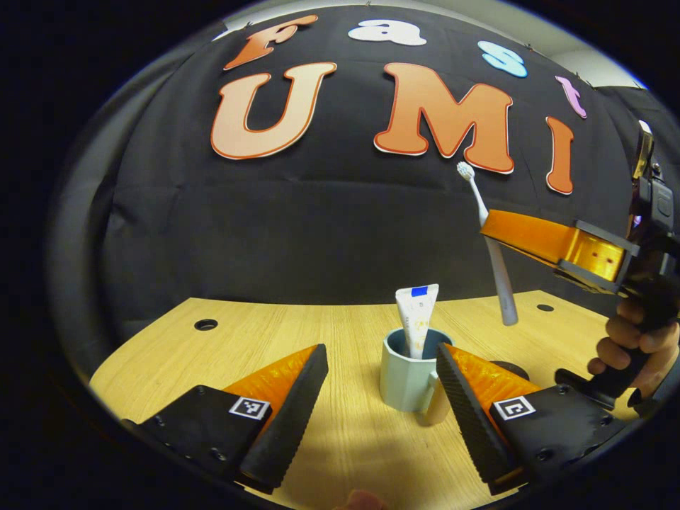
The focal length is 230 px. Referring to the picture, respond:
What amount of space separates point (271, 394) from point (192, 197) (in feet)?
1.859

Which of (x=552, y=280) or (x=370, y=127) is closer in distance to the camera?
(x=370, y=127)

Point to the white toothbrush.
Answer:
(504, 293)

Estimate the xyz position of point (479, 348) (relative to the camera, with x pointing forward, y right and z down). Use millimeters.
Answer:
(306, 234, 187)

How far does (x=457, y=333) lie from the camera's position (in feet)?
1.214

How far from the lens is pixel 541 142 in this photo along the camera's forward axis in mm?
395

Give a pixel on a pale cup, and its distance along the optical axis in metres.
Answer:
(404,379), 0.194 metres

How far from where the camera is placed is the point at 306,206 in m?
0.481

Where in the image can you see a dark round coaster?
(513, 369)

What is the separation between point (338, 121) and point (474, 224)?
433 millimetres

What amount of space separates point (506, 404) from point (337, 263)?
47.4 cm

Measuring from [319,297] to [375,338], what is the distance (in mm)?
197

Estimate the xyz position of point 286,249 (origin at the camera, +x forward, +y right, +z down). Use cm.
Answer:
(50.8, -12.3, -1.4)

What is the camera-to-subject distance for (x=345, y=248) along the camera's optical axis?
508mm

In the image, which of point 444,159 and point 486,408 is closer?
point 486,408

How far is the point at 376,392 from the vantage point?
0.246 metres

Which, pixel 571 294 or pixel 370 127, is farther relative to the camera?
pixel 571 294

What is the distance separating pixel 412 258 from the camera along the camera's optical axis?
0.515m

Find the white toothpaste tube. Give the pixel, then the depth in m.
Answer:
[416, 319], 0.197 m

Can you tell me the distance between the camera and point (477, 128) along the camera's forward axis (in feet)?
1.313

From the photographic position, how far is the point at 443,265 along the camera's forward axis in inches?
20.50

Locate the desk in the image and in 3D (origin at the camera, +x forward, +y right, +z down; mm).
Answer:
[326,332], at (419, -31, 170)
